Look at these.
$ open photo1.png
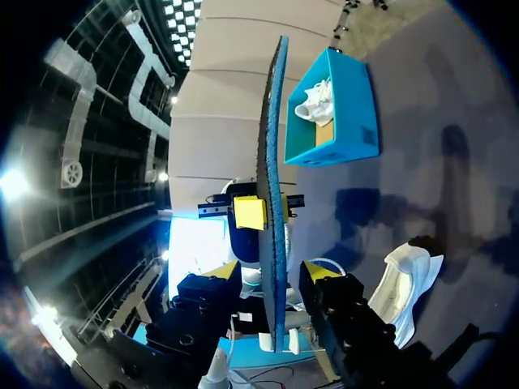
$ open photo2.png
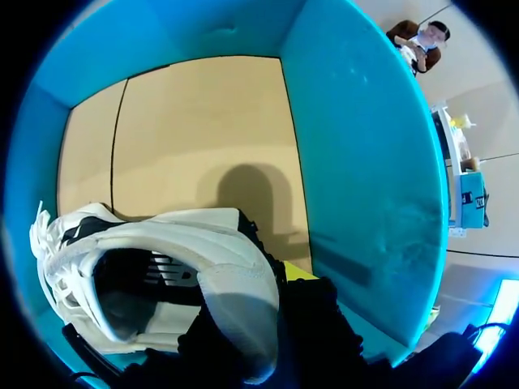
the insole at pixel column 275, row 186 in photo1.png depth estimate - 3.5 in
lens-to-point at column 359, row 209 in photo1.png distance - 16.9 in
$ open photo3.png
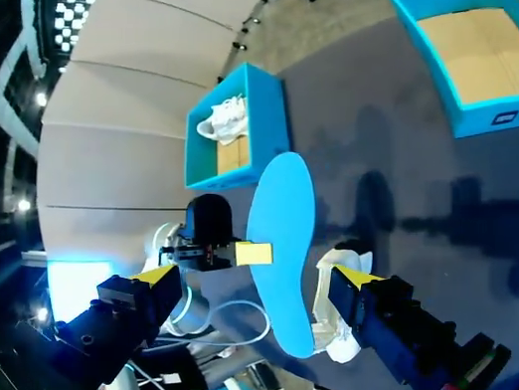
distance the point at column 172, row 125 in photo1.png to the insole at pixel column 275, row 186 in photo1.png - 76.6 in
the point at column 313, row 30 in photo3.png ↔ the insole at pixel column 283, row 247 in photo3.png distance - 73.4 in
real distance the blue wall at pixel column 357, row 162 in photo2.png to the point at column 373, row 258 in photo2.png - 2.4 in
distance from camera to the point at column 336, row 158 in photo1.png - 18.5 in
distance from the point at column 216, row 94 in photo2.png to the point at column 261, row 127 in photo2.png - 2.5 in
